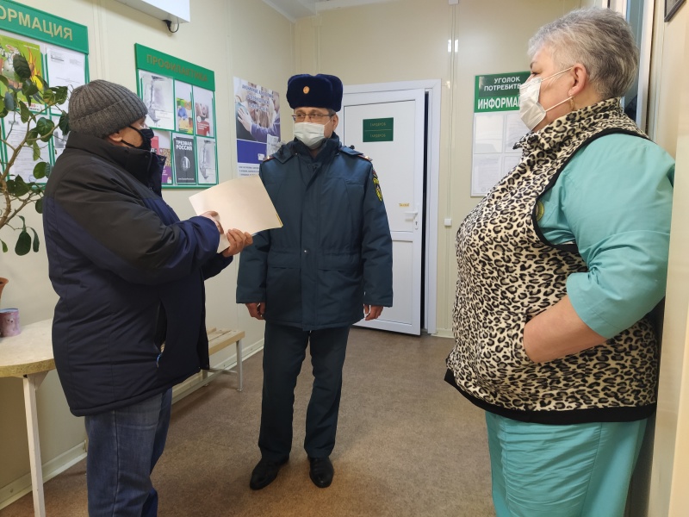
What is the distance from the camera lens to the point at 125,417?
3.92 feet

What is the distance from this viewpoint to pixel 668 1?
0.85 metres

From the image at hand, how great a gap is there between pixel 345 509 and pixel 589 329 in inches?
53.1

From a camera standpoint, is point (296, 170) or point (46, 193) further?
point (296, 170)

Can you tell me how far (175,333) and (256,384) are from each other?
5.75ft

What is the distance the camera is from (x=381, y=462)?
2.06m

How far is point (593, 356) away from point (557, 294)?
0.13 meters

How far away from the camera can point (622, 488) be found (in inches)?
33.7

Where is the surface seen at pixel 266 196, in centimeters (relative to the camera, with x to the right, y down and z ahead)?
(-25, -20, 147)

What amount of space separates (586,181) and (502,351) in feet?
1.14

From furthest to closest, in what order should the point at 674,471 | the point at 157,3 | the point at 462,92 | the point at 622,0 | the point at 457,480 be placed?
1. the point at 462,92
2. the point at 157,3
3. the point at 457,480
4. the point at 622,0
5. the point at 674,471

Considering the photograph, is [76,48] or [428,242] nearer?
[76,48]

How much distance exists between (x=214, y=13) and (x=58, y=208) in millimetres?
2316

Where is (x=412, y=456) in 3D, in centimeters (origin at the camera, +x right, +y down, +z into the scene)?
(31, 91, 211)

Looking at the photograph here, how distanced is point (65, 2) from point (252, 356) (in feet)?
7.85

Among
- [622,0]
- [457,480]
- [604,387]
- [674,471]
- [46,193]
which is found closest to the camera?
[674,471]

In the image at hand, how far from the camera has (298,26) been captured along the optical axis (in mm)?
3967

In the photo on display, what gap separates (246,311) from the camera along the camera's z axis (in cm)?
331

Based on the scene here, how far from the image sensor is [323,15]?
388 centimetres

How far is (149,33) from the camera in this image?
2.41m

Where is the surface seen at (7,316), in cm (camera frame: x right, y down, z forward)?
(-120, 21, 163)

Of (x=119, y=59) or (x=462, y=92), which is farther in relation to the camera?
(x=462, y=92)

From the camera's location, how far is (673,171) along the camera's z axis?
76 cm
